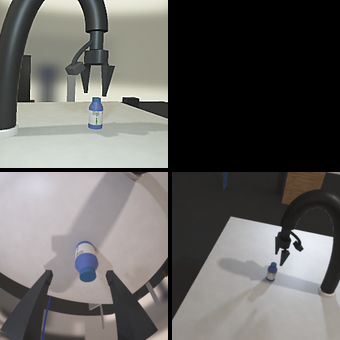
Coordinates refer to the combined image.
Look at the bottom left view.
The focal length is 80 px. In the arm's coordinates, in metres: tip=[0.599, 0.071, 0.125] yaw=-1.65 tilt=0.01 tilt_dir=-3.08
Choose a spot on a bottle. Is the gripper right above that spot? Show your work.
Bottle: pixel (86, 261)
Where the gripper would land: (79, 240)
Error right in the picture ≈ 0.013 m
Error up in the picture ≈ -0.007 m
Picture right, in the arm's axes = (cos(yaw), sin(yaw)) = (cos(-1.65), sin(-1.65)) = (-0.079, -0.997)
Picture up, in the arm's axes = (-sin(yaw), cos(yaw)) = (0.997, -0.079)
Move = error right × picture right + error up × picture up = 0.013 × (-0.079, -0.997) + (-0.007) × (0.997, -0.079) = (-0.008, -0.012) m
Goal = tip + move = (0.599, 0.071) + (-0.008, -0.012) = (0.591, 0.059) m
Distance to move = √((-0.008)² + (-0.012)²) = 0.014 m
Lined up (within 0.02 m)? 0.014 < 0.02, so yes
